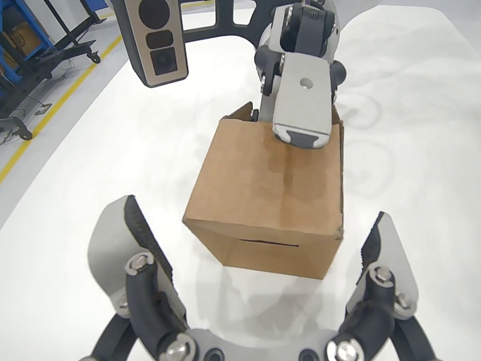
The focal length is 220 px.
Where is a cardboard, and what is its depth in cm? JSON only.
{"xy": [266, 204], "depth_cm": 10.9}
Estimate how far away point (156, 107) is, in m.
0.310
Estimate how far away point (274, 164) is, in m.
0.120
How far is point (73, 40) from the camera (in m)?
2.235
